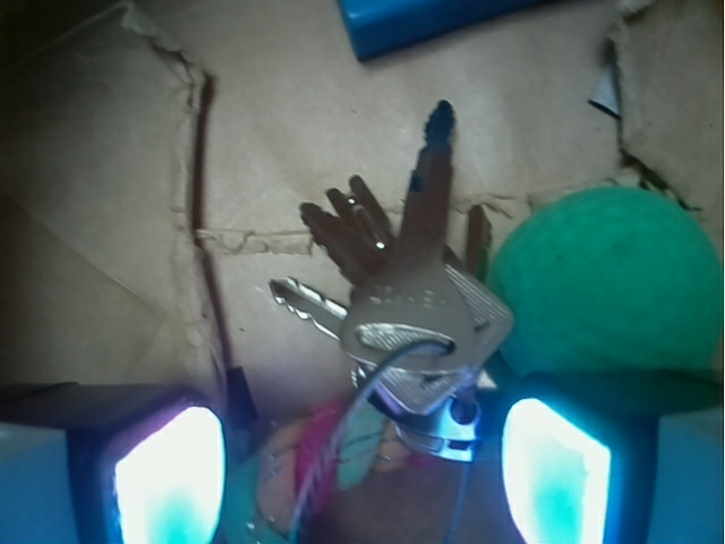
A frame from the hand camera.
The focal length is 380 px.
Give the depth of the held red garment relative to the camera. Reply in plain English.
I don't see the held red garment anywhere in the frame.

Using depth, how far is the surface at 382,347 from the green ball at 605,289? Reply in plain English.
I get 36 millimetres.

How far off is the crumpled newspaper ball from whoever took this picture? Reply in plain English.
There isn't a crumpled newspaper ball in this view.

